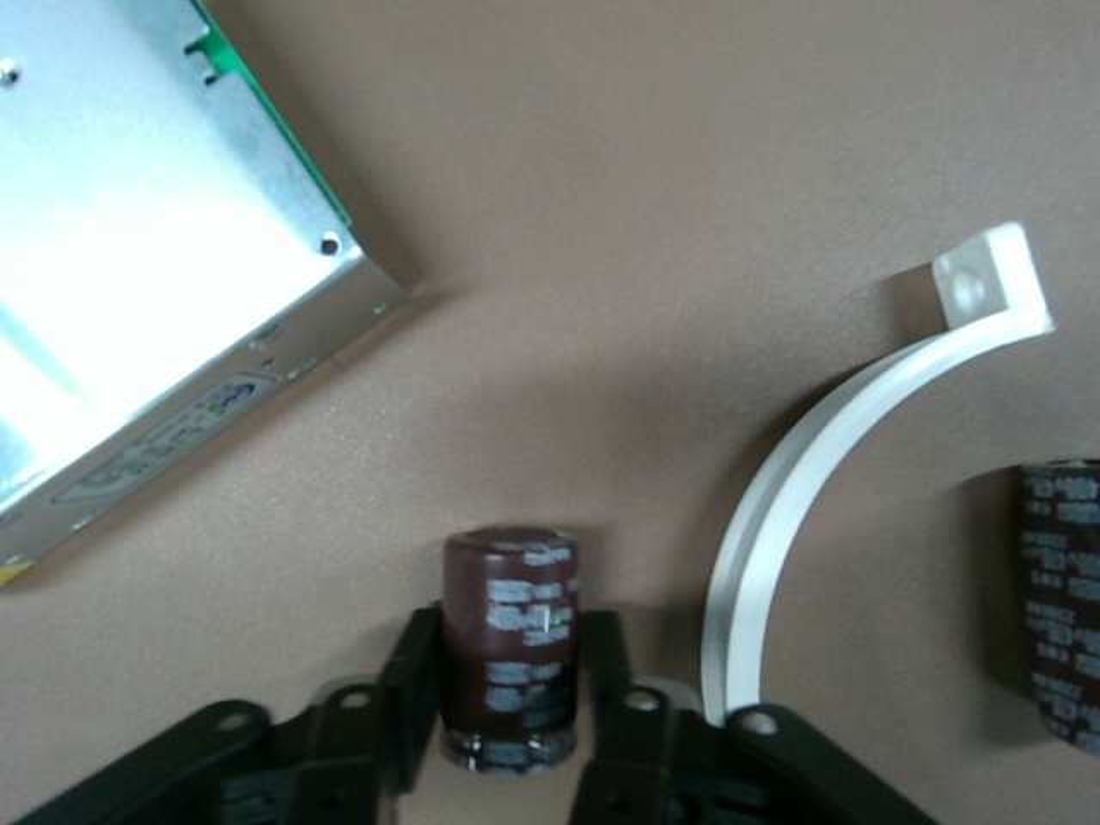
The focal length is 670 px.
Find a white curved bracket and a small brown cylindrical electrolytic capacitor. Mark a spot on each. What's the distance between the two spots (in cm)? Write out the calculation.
White curved bracket: at (987, 282), depth: about 14.4 cm
Small brown cylindrical electrolytic capacitor: at (509, 576), depth: about 13.4 cm
Offset across the image: about 12.0 cm
Depth offset = 14.4 - 13.4 = 1.0 cm
Distance = sqrt(offset across the image^2 + depth offset^2) = sqrt(12.0^2 + 1.0^2) = 12.0 cm
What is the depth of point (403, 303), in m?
0.16
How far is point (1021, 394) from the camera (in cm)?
16.4
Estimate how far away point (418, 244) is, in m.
0.17
